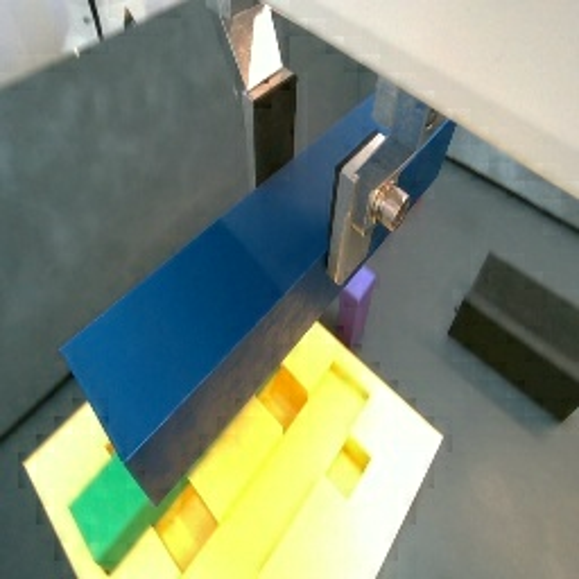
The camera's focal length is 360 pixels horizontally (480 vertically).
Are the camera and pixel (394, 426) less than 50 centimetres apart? yes
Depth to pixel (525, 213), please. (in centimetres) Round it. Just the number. 49
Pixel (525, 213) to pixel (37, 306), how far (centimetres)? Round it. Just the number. 61
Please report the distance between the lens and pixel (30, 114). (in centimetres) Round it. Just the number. 35
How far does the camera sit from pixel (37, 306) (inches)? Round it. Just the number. 14
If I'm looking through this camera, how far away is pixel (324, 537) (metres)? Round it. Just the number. 0.24
